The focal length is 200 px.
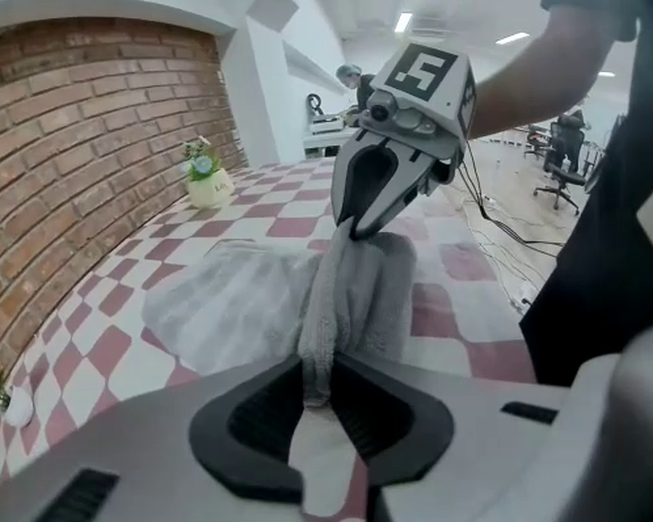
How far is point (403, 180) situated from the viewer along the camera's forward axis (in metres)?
0.163

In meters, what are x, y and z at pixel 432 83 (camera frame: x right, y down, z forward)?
(0.090, -0.145, 0.119)

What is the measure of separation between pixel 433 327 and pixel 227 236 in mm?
341

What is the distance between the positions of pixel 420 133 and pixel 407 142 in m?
0.015

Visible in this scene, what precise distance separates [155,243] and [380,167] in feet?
1.586

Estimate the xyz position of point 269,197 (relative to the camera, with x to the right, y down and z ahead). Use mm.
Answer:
(-138, -155, 452)

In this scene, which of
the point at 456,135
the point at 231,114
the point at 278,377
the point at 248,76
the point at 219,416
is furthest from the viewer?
the point at 231,114

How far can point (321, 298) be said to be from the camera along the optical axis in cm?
12.7

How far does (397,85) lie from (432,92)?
0.110ft

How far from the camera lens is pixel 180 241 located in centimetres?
34.5

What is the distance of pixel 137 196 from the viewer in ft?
1.429

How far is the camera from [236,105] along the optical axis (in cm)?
78.5

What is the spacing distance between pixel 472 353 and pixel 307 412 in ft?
0.479

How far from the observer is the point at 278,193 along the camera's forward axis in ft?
1.527

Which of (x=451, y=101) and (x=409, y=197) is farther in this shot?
(x=409, y=197)

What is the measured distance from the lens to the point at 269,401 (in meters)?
0.070

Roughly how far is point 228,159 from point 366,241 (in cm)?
96.8

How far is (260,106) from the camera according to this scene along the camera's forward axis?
30.91 inches

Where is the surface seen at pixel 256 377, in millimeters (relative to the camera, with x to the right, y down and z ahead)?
(-30, 51, 76)

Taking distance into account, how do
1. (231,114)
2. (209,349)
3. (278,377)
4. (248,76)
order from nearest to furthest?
(278,377) < (209,349) < (248,76) < (231,114)

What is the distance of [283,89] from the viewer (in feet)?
3.012

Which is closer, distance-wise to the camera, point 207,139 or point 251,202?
point 251,202

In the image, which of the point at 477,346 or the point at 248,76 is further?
the point at 248,76
